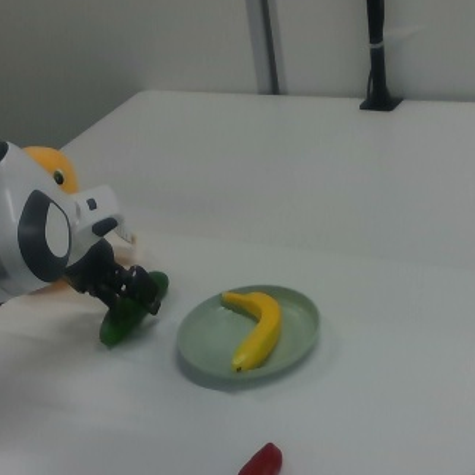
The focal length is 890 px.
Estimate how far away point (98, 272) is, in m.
1.181
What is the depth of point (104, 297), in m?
1.304
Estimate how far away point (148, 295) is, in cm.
121.7
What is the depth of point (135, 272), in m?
1.192
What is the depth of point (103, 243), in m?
1.182
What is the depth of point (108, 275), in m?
1.199
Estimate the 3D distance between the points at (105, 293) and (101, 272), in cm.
12.6
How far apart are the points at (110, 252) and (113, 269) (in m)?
0.024
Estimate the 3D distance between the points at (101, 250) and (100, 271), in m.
0.028
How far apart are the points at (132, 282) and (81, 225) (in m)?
0.114
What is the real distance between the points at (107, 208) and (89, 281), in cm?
11.2
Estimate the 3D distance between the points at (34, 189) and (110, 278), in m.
0.200
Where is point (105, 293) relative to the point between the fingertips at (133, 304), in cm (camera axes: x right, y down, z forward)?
-4.1, -1.7, 0.3
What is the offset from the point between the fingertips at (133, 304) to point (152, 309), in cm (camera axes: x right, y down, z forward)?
3.2, 0.6, -3.4
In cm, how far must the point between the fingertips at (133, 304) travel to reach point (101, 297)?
4.8
